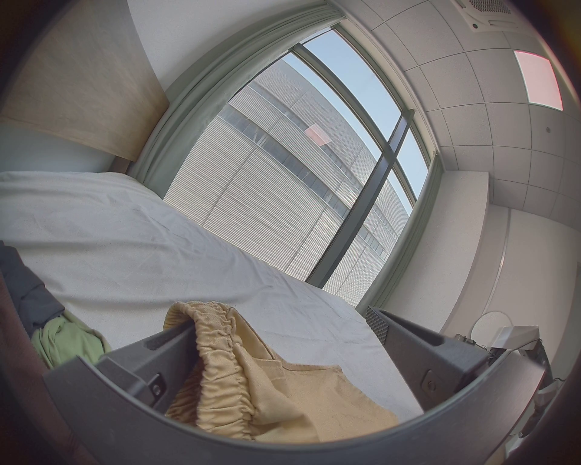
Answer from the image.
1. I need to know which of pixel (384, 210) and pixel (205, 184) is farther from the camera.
pixel (384, 210)
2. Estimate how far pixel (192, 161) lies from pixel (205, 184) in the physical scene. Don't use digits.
eighteen centimetres
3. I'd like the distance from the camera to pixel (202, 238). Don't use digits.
sixty-eight centimetres
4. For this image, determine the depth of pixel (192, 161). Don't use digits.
eighty-five centimetres
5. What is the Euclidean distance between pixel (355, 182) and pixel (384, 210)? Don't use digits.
fifty centimetres
